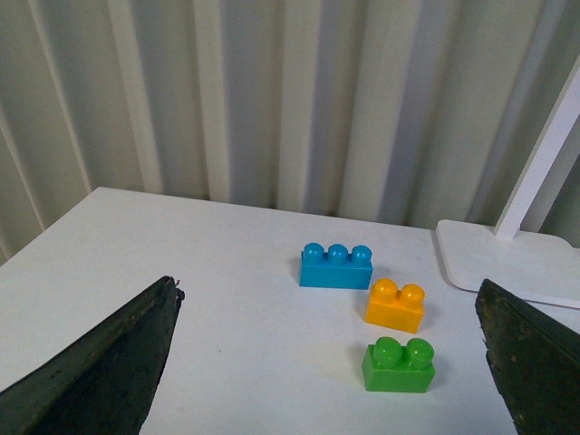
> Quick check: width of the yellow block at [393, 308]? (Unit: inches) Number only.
2.5
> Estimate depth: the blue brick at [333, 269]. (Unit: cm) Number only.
49.0
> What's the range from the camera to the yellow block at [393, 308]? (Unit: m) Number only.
0.434
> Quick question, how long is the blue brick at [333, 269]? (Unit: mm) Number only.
95
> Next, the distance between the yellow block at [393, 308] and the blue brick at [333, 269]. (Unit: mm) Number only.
95
